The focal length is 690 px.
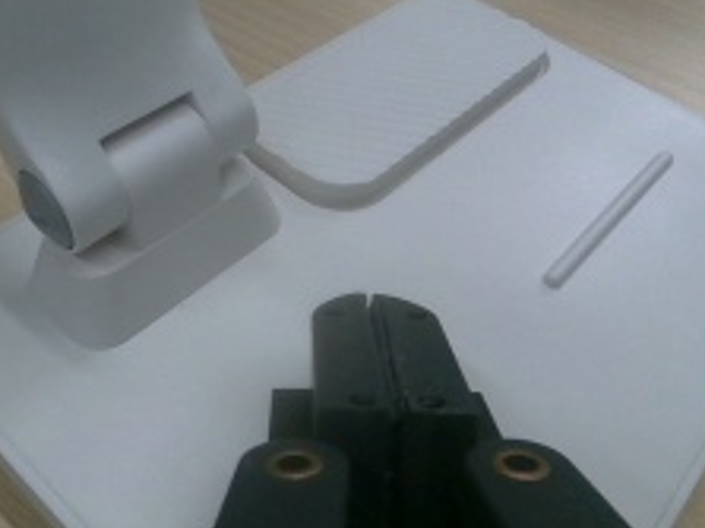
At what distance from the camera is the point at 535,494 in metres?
0.064

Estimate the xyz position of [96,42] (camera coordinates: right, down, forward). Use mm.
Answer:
(-37, -32, 98)

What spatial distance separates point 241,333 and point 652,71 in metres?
0.171

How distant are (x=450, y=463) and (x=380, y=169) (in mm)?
82

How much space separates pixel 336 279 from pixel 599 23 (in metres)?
0.165

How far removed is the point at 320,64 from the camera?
0.167 meters

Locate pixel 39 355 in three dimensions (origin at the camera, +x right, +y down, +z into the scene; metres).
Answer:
(-0.053, 0.015, 0.111)

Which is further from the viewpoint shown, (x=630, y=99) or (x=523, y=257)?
(x=630, y=99)

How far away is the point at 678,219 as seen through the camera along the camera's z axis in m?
0.152

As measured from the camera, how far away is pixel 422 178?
0.150m

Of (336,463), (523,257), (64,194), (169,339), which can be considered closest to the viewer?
(336,463)

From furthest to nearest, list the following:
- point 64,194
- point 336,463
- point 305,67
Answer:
point 305,67 → point 64,194 → point 336,463

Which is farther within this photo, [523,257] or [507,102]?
[507,102]

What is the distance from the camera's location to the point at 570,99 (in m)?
0.174

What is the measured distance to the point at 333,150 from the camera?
0.483 ft

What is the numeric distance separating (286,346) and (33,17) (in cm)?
6.3

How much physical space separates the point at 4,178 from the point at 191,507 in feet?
0.344

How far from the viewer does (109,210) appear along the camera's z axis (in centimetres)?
10.1

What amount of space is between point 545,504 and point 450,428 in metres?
0.014

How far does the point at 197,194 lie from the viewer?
11.5 centimetres

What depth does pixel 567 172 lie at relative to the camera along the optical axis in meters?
0.157

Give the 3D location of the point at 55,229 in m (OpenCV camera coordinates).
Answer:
(-0.045, -0.005, 0.101)

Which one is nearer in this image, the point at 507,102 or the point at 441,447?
the point at 441,447
